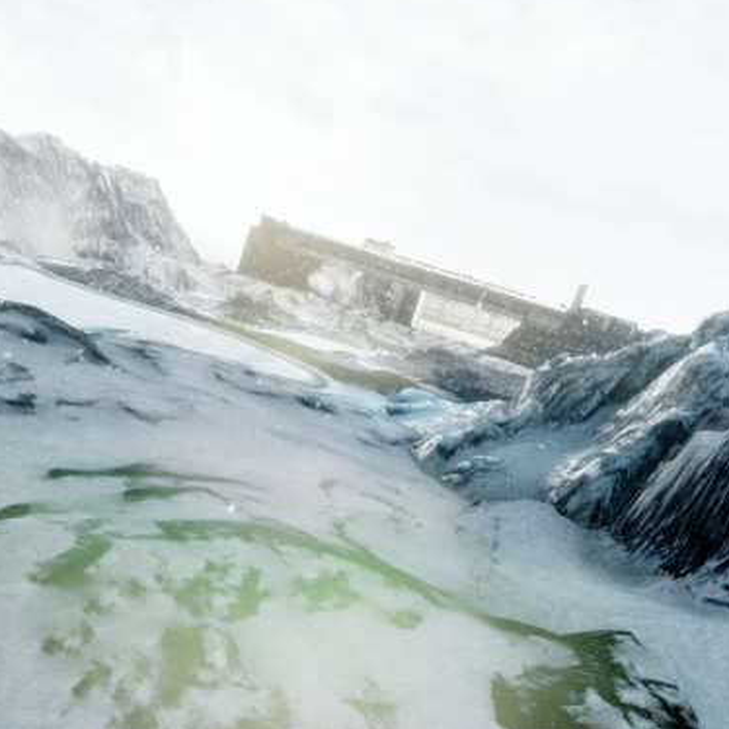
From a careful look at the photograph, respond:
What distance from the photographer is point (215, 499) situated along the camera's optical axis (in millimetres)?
7425

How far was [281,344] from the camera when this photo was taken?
24189 mm

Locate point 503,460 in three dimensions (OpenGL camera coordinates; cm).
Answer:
(264, -190, -1234)

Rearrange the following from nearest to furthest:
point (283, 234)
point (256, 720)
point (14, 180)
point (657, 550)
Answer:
1. point (256, 720)
2. point (657, 550)
3. point (14, 180)
4. point (283, 234)

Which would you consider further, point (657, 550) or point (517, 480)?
point (517, 480)

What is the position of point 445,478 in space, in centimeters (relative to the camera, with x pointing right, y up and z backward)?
(158, -234, -1274)

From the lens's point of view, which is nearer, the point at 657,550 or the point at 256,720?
the point at 256,720

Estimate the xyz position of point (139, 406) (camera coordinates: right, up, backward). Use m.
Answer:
(-4.05, -0.75, -10.75)

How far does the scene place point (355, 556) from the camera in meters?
7.13

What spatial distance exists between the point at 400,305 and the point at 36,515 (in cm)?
4143

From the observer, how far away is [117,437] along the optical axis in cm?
931

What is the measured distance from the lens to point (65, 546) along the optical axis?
17.5 ft

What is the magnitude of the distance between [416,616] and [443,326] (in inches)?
1598

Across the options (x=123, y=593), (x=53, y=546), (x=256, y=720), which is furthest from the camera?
(x=53, y=546)

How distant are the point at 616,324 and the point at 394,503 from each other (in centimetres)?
4034

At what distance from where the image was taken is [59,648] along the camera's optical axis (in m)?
4.18

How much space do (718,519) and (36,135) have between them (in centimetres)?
3976

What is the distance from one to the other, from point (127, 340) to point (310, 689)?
13530 mm

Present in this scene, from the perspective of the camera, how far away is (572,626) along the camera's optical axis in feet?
23.1

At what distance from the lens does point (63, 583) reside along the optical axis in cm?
484

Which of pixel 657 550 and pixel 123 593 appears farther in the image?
pixel 657 550

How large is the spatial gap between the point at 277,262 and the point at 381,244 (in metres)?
9.30

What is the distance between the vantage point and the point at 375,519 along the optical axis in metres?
9.01
